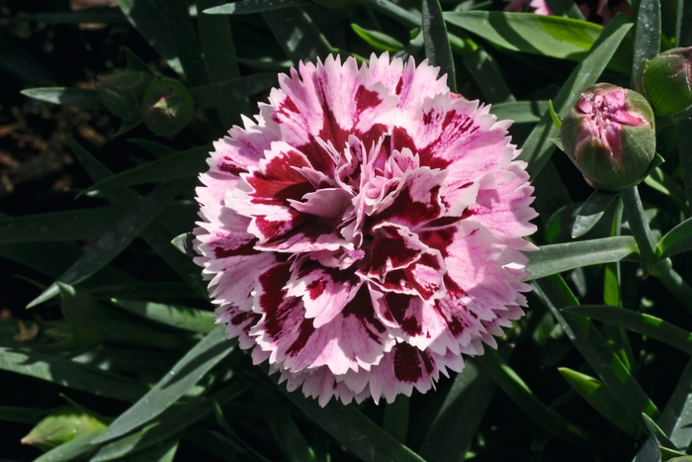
**nearer the camera? the flower bud at (610, 137) or the green leaf at (571, 92)
Return JSON.**
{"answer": "flower bud"}

**How far back from point (510, 283) is point (135, 99) along the optical axis, in mm? Return JSON.**
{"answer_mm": 35}

**Need the farther of point (560, 25) and the pink and white carnation from the camera. Return JSON.**
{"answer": "point (560, 25)"}

**What depth does the camera see the green stem at (640, 227) at, in mm? Return JSON.**
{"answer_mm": 156}

